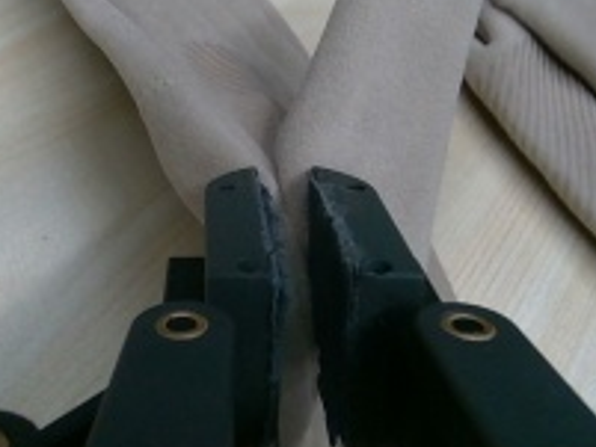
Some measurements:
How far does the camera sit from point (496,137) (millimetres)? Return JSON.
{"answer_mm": 211}
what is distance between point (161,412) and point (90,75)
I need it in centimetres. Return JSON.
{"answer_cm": 13.1}
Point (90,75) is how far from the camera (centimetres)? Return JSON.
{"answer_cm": 16.8}
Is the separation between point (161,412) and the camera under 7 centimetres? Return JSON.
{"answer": true}
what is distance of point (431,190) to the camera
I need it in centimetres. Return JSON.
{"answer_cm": 13.9}
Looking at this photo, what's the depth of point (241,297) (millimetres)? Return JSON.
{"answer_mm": 80}
